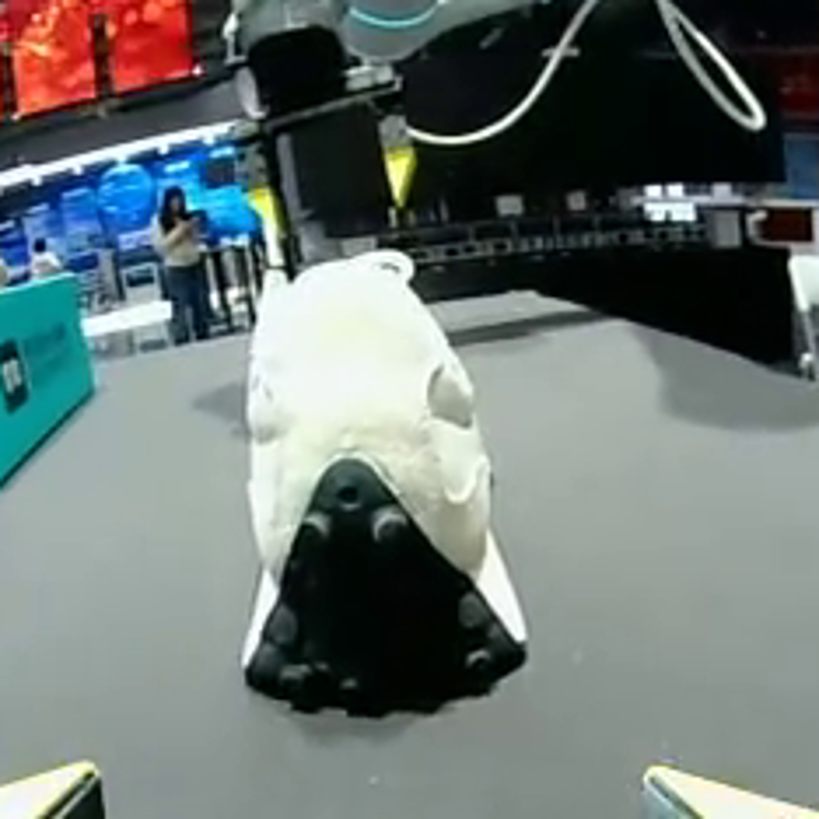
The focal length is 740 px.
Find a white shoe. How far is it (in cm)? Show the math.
Position in the image: (386, 607)
Opposite edges: (383, 253), (383, 708)
Apparent size = 708 - 253 = 455 px
Actual size ≈ 13.4 cm
Depth = focal length · actual size / apparent size = 740 · 13.4 / 455 = 21.8 cm
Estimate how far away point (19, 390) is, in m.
0.553
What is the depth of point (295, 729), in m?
0.213
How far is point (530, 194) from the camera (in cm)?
264.1
